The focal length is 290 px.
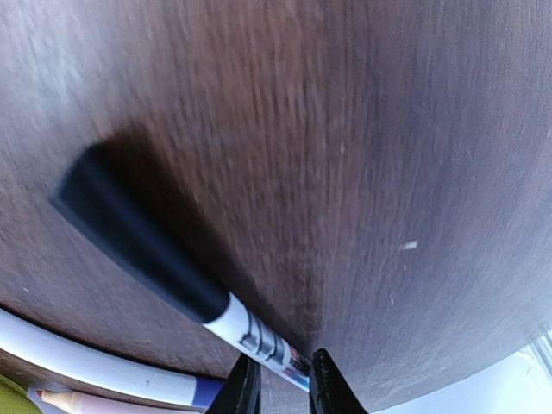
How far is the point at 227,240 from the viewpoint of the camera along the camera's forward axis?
59 millimetres

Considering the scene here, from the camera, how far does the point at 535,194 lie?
6.7 centimetres

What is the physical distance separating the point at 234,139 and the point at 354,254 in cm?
4.0

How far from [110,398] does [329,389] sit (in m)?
0.137

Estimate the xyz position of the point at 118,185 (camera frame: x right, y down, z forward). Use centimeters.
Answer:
(-2.8, -0.3, 4.5)

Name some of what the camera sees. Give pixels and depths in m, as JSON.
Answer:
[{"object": "black-capped marker", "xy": [138, 250], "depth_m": 0.045}]

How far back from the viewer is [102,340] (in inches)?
3.14

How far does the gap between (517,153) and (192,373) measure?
0.133 m

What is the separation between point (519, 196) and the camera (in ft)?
0.217

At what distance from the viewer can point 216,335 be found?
0.083 metres

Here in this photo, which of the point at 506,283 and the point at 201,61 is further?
the point at 506,283

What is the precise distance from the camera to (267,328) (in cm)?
7.6

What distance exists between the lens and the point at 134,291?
66mm

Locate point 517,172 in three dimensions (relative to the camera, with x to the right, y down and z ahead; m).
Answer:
(0.063, -0.009, 0.060)

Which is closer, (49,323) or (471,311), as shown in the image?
(49,323)

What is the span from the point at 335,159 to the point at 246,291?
0.129ft

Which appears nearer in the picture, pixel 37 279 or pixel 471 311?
pixel 37 279

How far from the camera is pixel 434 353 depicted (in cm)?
13.4
